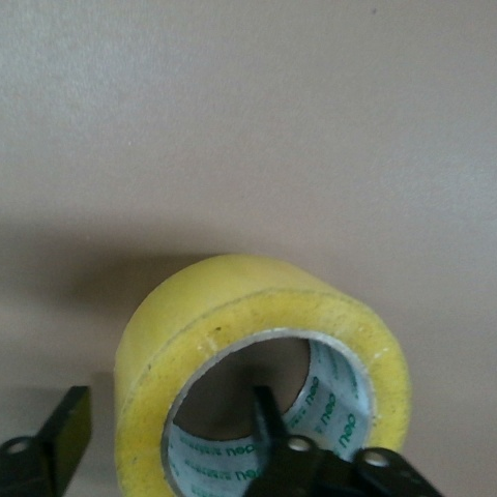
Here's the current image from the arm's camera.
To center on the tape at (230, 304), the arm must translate right.
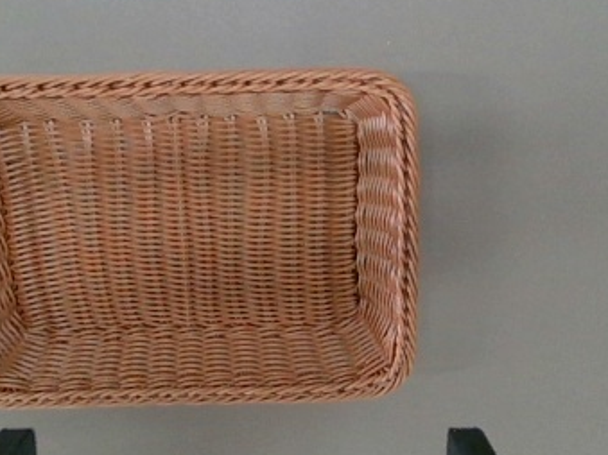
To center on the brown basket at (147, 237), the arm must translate left.
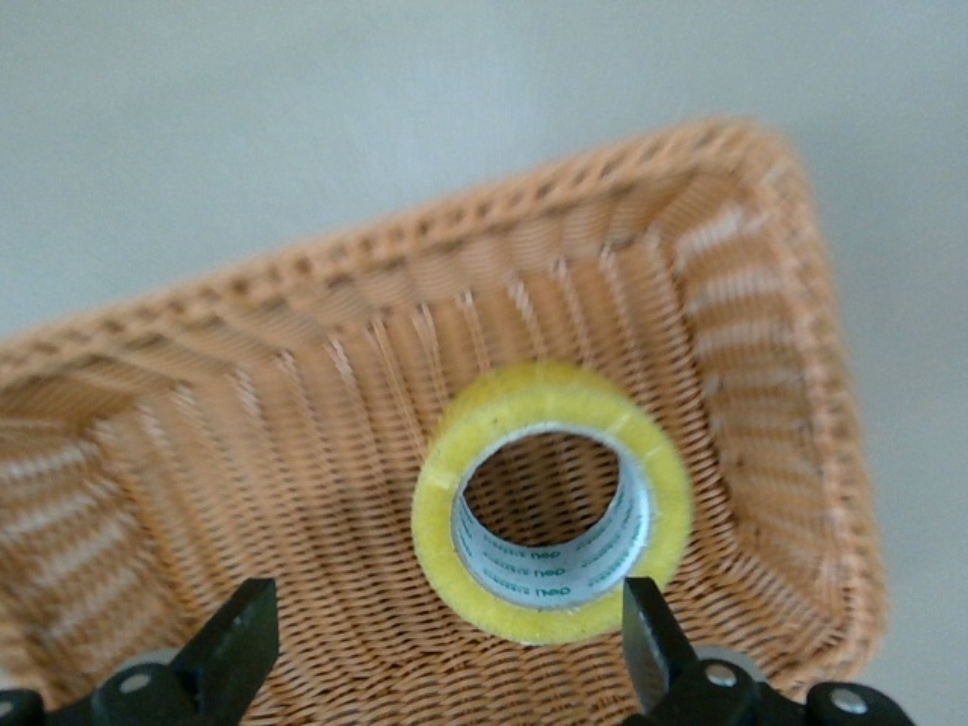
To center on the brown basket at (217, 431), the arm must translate left.
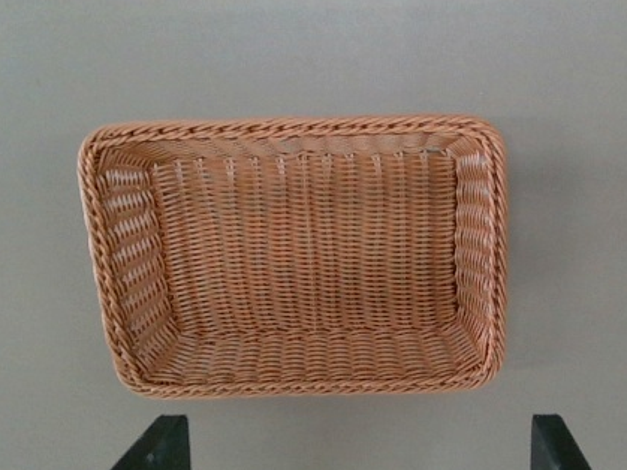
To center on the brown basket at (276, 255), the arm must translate left.
